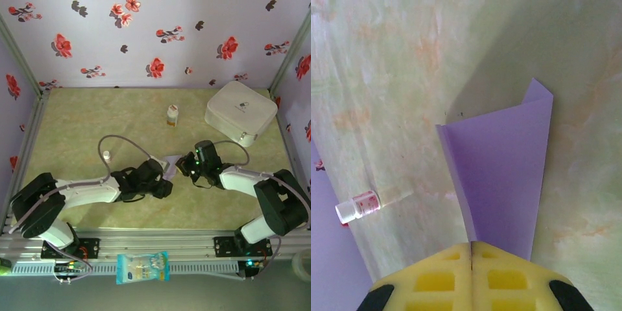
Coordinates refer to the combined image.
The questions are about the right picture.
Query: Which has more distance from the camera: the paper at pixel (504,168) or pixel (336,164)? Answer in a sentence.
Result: Depth comparison of pixel (336,164) and the paper at pixel (504,168): the farther is pixel (336,164).
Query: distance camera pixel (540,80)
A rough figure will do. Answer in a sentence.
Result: Measured from the camera, pixel (540,80) is 11cm away.
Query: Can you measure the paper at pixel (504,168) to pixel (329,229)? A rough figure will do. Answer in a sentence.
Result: The paper at pixel (504,168) and pixel (329,229) sit about 69cm from each other.
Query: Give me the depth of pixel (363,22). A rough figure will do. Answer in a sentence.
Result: From where the picture was taken, pixel (363,22) is about 22cm away.
